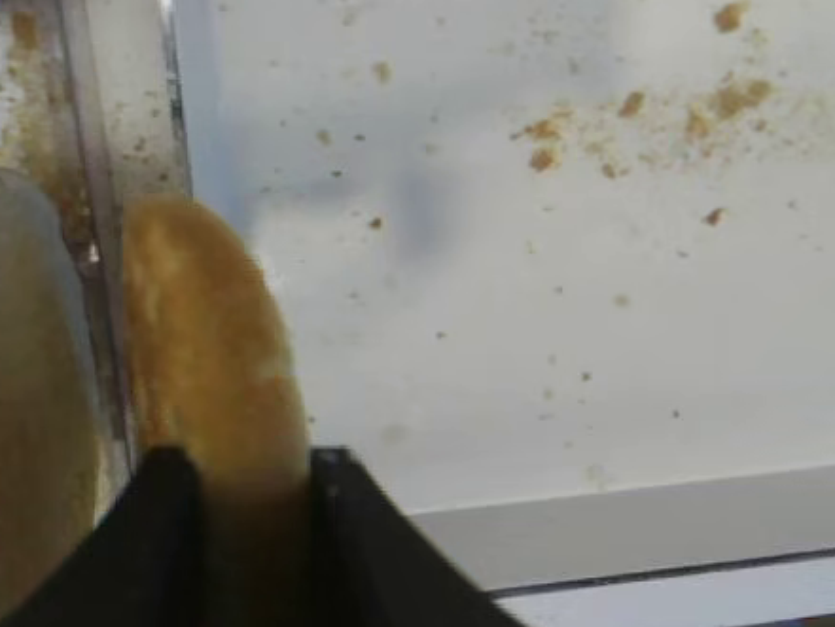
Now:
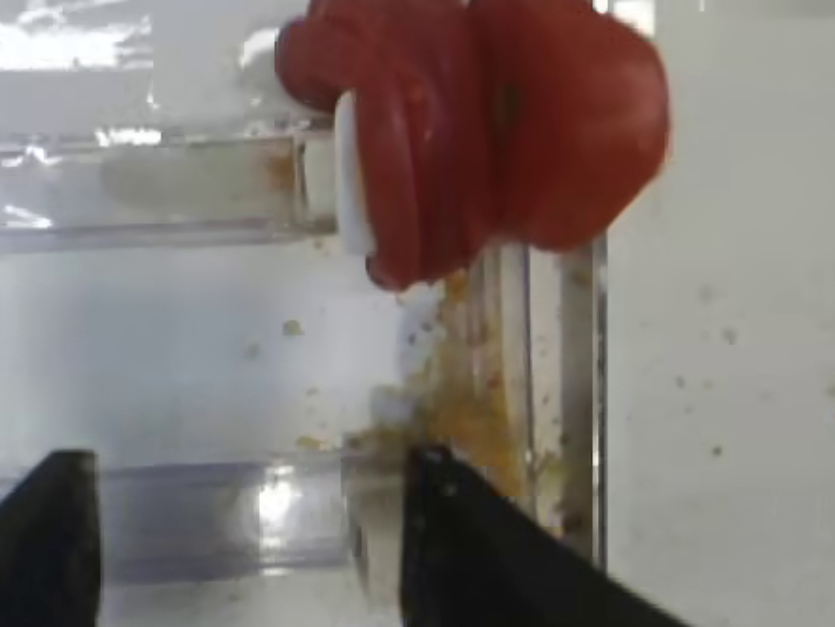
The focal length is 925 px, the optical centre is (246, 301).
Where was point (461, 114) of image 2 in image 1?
out of view
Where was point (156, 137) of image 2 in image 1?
out of view
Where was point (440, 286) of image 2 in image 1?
[5, 27]
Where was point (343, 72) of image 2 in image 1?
out of view
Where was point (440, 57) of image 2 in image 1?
out of view
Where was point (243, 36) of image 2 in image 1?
out of view
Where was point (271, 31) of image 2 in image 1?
out of view
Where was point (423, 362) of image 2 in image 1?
out of view
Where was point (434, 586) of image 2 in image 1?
on the gripper
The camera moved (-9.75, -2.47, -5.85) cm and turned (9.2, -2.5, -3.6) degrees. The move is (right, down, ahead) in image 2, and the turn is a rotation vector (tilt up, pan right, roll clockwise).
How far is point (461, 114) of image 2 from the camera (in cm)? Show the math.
Same point in image 1: out of view, so can't triangulate
Depth by eye ≈ 20.9 cm
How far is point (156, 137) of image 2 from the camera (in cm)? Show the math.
Same point in image 1: out of view, so can't triangulate
Depth by eye ≈ 26.4 cm
